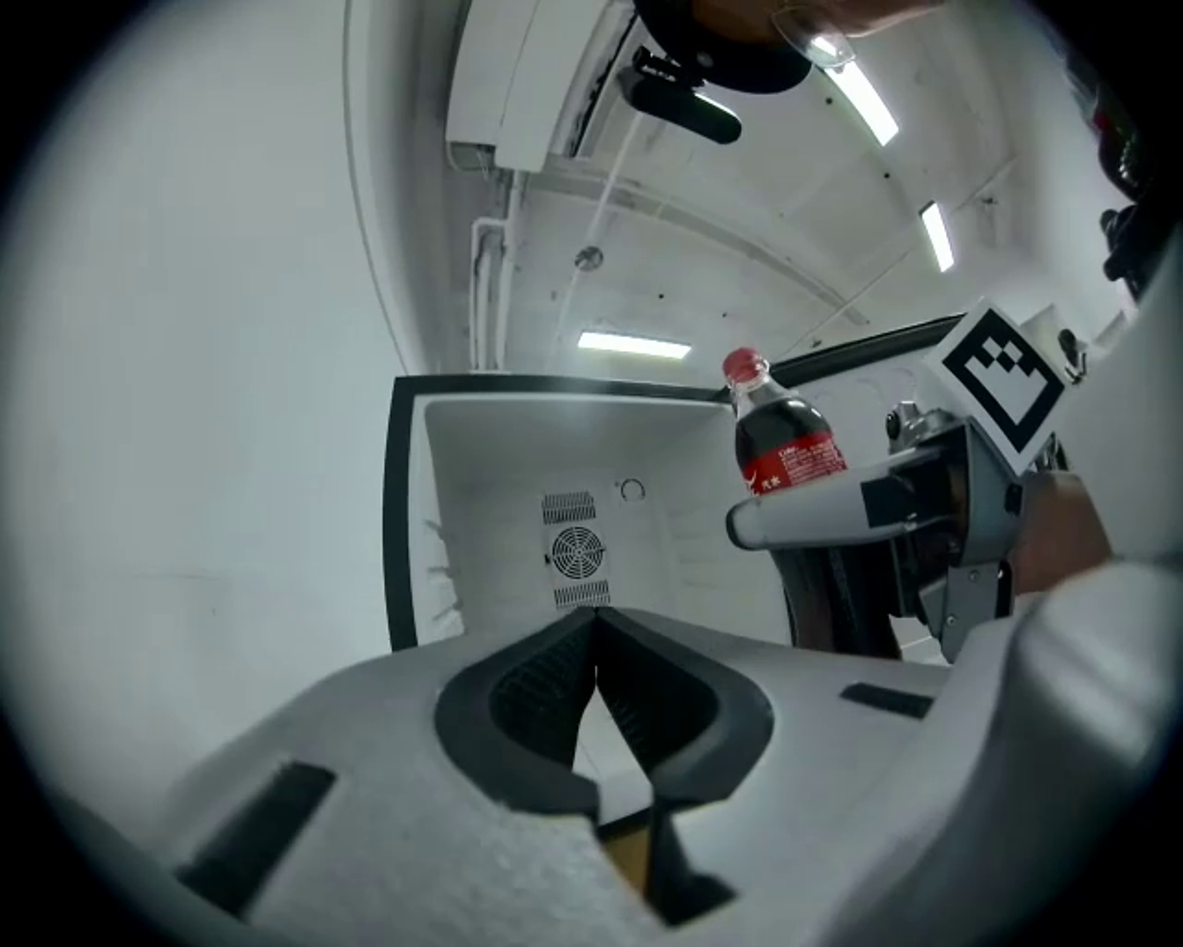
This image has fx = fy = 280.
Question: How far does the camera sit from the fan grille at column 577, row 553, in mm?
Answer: Approx. 431 mm.

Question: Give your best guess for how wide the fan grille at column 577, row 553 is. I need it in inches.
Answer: Approx. 3.1 in.

